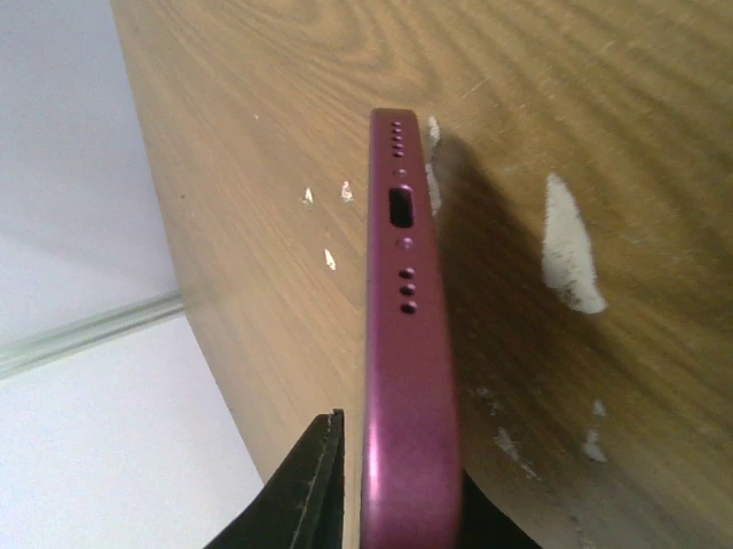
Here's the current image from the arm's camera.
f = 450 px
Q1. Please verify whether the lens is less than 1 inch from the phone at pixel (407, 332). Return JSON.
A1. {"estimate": false}

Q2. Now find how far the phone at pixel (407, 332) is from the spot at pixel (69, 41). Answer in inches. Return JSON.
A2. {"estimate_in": 20.0}

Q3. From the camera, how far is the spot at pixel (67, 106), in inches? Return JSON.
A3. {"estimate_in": 17.5}

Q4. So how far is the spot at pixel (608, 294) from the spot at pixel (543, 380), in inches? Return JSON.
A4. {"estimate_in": 1.0}

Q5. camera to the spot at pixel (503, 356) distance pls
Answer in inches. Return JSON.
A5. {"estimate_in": 3.7}

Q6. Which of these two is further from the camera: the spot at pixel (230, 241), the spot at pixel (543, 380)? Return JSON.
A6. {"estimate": "spot at pixel (230, 241)"}

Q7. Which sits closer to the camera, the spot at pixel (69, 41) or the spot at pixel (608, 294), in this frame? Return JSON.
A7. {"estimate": "spot at pixel (608, 294)"}

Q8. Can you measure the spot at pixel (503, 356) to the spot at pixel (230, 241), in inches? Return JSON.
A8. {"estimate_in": 8.1}

